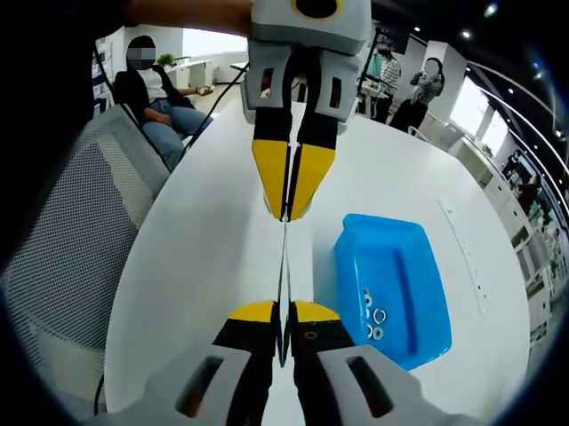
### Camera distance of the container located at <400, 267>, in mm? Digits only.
215

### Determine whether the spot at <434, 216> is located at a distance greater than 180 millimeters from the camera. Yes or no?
yes

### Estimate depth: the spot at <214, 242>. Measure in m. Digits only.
0.208

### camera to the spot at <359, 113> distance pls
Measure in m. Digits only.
1.957

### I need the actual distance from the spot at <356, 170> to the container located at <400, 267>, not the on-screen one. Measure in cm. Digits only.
21.1

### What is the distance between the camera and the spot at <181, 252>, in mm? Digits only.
192

